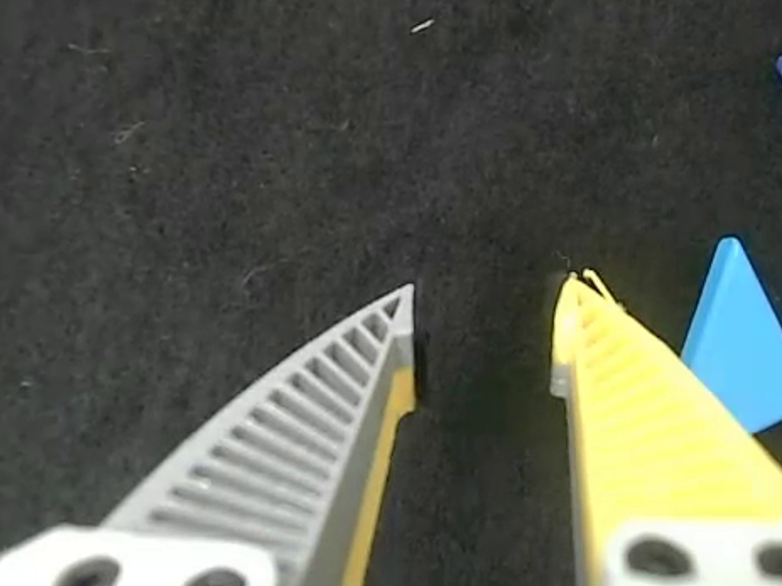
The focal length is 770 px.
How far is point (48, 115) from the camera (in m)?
0.153
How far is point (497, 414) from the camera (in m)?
0.150
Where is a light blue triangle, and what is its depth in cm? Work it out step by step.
Location: (743, 343)
Edges: (704, 286), (773, 425)
Size in the image = sqrt((773 - 704)^2 + (425 - 286)^2) = 155 px
Physical size ≈ 2.8 cm
Depth = focal length * physical size / size in the image = 770 * 2.8 / 155 = 13.9 cm
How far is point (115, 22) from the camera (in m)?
0.154
